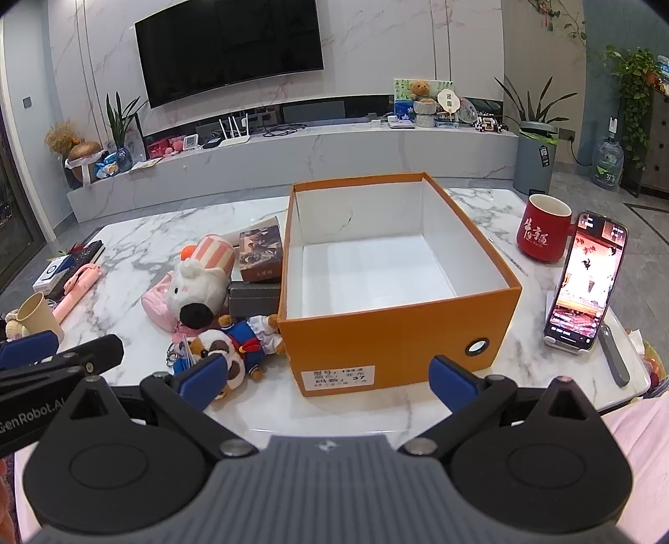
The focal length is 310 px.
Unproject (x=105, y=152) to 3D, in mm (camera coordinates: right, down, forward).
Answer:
(-1620, -926, 1635)

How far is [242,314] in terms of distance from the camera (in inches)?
12.65

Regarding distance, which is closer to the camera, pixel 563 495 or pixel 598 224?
pixel 563 495

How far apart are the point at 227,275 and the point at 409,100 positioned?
1656mm

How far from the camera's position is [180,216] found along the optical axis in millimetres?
667

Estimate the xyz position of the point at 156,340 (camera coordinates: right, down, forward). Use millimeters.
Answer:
(-241, 77, 371)

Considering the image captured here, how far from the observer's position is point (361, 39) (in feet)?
4.388

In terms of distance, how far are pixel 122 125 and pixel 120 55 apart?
0.520 m

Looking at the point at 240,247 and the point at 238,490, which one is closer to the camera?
the point at 238,490

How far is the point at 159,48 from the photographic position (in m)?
1.248

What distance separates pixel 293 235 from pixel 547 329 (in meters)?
0.323

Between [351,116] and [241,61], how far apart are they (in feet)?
2.428

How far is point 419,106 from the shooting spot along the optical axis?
4.876 ft

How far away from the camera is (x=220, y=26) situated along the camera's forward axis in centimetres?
120.3

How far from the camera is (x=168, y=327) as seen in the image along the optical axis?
364 mm

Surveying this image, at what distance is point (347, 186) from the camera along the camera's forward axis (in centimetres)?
44.9

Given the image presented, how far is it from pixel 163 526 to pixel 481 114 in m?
1.992

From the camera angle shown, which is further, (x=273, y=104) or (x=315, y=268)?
(x=273, y=104)

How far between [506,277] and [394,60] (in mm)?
1709

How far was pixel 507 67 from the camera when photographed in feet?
4.276

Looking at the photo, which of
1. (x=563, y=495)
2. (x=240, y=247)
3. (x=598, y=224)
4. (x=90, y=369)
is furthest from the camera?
(x=240, y=247)

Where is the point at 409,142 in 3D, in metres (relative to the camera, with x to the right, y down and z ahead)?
(0.393, -0.753, 1.521)

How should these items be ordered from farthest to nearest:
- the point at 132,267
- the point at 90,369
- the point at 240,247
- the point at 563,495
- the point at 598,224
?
the point at 132,267
the point at 240,247
the point at 598,224
the point at 90,369
the point at 563,495
